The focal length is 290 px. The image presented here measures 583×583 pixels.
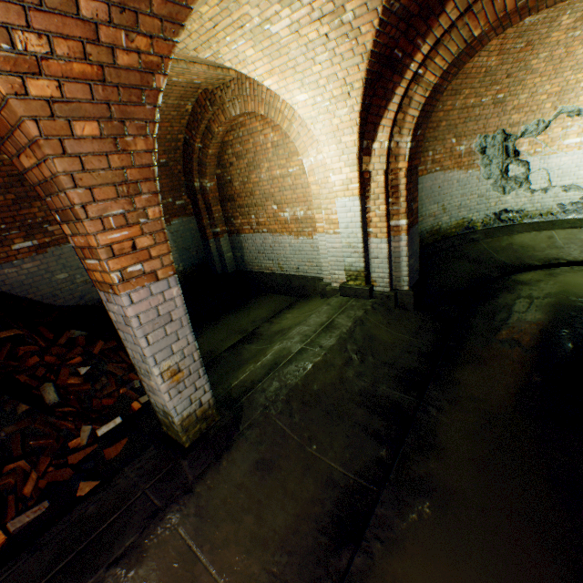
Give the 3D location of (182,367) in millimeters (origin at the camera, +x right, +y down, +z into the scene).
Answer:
(-967, 676, 2590)

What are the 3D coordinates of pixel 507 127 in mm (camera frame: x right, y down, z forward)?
(5036, -3806, 6785)

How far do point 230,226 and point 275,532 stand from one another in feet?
22.6

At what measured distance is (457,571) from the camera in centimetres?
215

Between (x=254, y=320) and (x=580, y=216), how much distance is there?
8.37 m

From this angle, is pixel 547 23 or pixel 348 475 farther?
pixel 547 23

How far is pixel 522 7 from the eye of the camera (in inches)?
131

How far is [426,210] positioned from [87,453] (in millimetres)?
7744

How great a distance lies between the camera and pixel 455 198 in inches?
287

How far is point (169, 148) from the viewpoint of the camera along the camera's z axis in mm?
6910

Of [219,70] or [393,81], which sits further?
[219,70]

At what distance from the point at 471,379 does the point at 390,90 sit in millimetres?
4140

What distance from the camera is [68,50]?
1529 mm

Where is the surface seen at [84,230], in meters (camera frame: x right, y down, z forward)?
(-1.39, -0.41, 1.95)

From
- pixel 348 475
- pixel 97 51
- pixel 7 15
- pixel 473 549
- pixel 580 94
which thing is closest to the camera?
pixel 7 15

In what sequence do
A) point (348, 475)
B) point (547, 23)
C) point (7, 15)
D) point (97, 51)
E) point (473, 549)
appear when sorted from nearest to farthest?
1. point (7, 15)
2. point (97, 51)
3. point (473, 549)
4. point (348, 475)
5. point (547, 23)

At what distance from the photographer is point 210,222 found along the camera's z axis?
26.2ft

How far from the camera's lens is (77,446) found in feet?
12.6

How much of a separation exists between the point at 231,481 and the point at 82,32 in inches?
133

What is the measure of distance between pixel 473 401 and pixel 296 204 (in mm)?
4814

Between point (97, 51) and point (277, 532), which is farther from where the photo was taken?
point (277, 532)

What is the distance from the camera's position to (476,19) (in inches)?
136

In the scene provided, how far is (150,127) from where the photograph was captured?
6.63 feet
